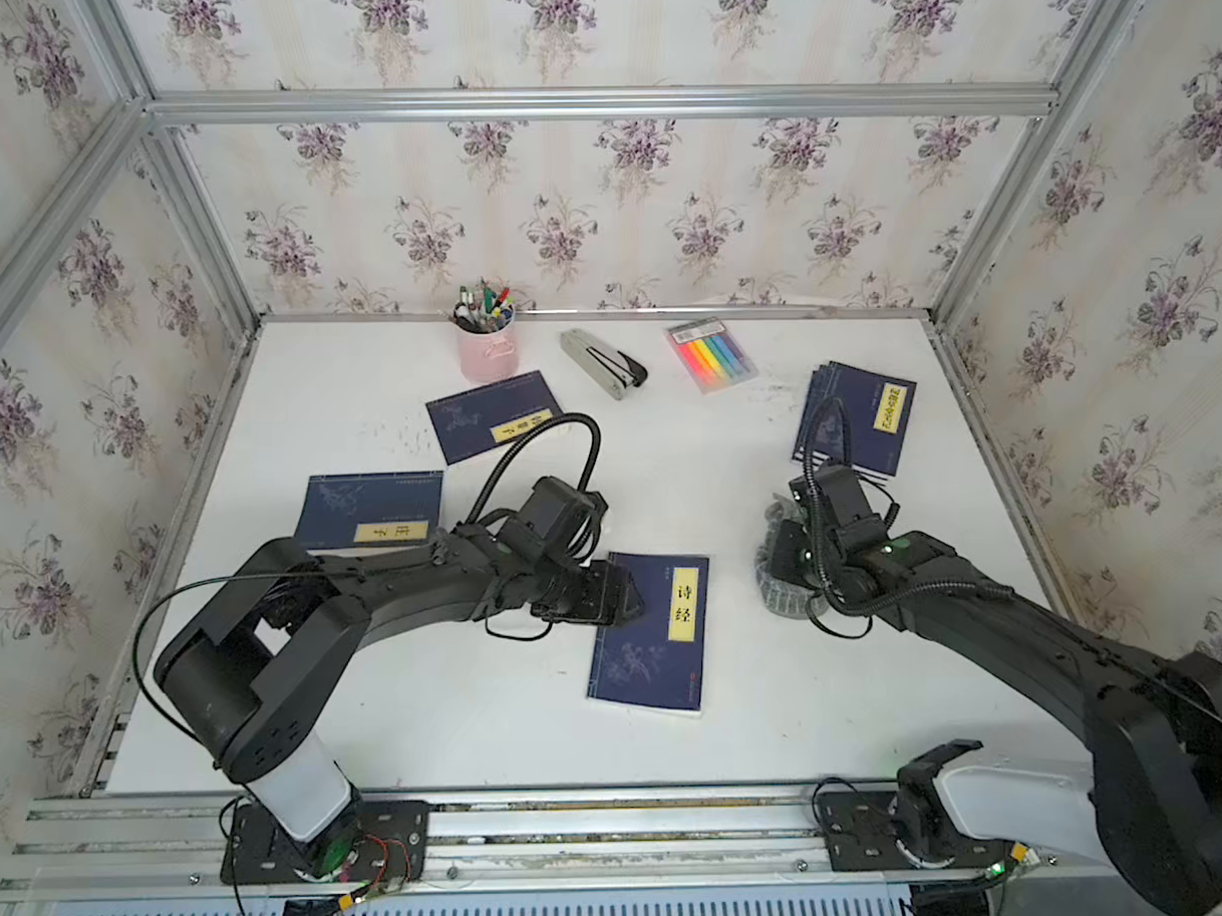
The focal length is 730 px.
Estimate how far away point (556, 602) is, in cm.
76.5
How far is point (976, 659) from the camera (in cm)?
56.0
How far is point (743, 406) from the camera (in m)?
1.129
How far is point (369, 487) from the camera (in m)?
1.015
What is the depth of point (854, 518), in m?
0.693
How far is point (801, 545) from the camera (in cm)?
80.2
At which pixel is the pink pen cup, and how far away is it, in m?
(488, 360), 1.081 m
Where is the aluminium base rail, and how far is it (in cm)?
(769, 837), 76.4 cm
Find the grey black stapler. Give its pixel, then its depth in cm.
(615, 378), 111.9 cm
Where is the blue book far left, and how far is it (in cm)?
(348, 512), 98.4 cm
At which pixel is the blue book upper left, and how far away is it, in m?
(473, 422), 1.086 m
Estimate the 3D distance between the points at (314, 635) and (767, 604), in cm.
60.1
